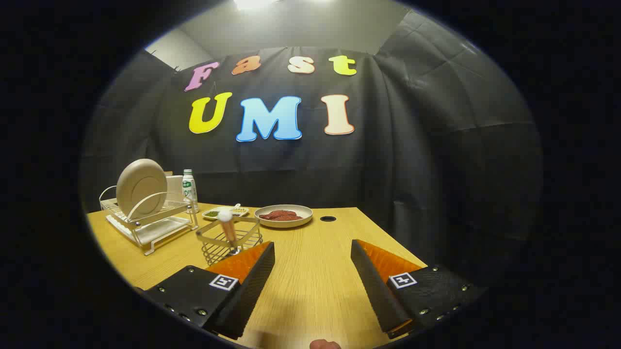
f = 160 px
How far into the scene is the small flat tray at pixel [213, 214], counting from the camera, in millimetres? 479 millimetres
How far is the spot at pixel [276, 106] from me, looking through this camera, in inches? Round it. 31 inches
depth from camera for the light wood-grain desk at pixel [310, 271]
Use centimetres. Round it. 22 centimetres
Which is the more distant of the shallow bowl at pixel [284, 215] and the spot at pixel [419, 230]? the spot at pixel [419, 230]
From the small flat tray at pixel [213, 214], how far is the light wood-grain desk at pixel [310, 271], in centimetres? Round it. 44 centimetres
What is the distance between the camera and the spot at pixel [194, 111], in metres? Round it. 0.73 metres
